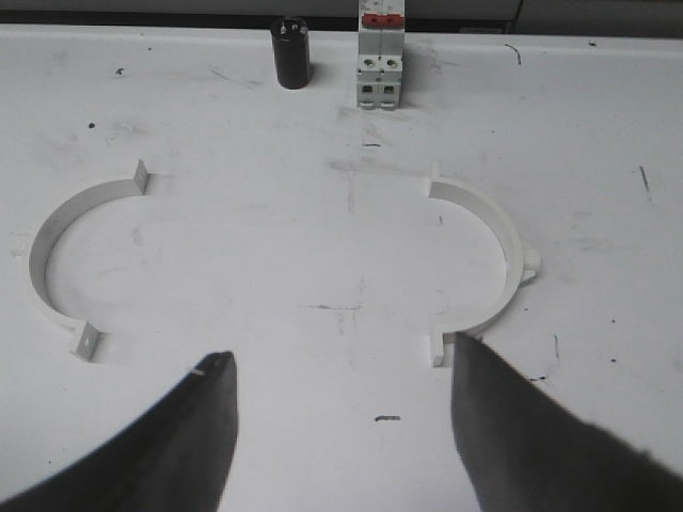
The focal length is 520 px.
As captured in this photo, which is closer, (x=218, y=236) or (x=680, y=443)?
(x=680, y=443)

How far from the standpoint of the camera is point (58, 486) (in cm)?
6.7

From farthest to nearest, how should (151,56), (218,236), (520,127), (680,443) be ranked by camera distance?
(151,56) → (520,127) → (218,236) → (680,443)

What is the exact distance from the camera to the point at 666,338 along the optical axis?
345mm

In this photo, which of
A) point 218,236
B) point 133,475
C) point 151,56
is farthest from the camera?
point 151,56

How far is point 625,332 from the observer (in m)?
0.347

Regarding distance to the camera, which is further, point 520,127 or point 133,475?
point 520,127

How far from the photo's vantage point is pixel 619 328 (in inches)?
13.73

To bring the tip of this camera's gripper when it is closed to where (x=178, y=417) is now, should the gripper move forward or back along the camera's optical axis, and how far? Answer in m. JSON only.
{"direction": "back", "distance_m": 0.031}

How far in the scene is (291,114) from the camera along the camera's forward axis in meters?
0.447

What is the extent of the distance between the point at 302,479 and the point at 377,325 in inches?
4.12

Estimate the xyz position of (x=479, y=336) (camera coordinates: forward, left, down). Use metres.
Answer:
(0.349, -0.094, 0.061)

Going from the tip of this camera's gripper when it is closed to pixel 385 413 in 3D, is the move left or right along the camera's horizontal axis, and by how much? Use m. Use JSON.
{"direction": "right", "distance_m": 0.026}

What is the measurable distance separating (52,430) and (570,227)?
371 millimetres

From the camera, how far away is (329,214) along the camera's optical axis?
39.7 cm

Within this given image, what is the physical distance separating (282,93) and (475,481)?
1.327 ft

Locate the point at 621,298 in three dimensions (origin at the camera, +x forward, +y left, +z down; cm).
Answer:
(35.9, -19.2, 3.7)

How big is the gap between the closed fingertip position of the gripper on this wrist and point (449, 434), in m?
0.227

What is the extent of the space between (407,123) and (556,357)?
8.54 inches

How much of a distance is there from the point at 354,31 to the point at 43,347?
1.241 ft

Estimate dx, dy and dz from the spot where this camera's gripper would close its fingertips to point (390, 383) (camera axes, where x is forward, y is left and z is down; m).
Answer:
(0.217, -0.030, 0.057)

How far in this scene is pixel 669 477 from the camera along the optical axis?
0.067 metres

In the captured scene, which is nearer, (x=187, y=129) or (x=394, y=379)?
(x=394, y=379)

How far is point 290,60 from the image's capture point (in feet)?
1.430

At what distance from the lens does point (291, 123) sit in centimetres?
44.2

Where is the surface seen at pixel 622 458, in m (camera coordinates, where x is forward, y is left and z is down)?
(0.071, -0.038, 0.029)

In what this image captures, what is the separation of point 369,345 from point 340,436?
0.060 m
